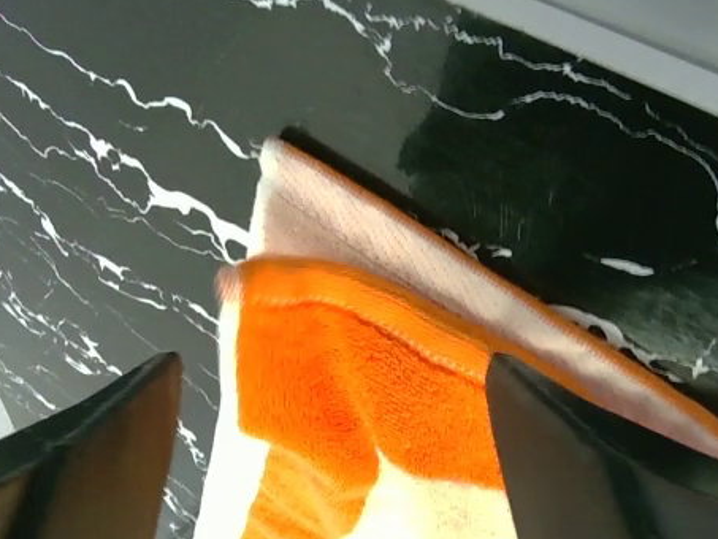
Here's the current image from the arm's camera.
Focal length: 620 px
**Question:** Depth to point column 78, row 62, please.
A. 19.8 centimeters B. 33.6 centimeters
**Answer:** A

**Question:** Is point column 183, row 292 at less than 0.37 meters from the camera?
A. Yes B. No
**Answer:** A

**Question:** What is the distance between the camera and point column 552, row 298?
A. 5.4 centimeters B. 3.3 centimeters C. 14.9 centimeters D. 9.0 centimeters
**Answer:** C

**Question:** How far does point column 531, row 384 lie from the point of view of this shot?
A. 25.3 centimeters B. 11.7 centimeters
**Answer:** B

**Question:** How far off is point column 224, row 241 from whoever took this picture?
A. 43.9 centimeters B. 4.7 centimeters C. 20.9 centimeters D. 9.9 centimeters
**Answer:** C

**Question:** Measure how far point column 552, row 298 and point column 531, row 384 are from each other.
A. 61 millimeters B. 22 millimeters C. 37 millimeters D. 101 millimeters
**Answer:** C

